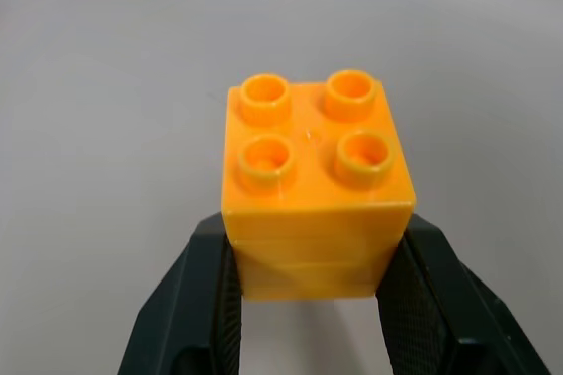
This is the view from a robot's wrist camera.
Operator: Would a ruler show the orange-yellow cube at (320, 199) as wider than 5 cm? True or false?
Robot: False.
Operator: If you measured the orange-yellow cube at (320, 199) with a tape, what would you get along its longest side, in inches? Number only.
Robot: 1.8
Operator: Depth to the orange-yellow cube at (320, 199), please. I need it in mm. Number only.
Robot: 66
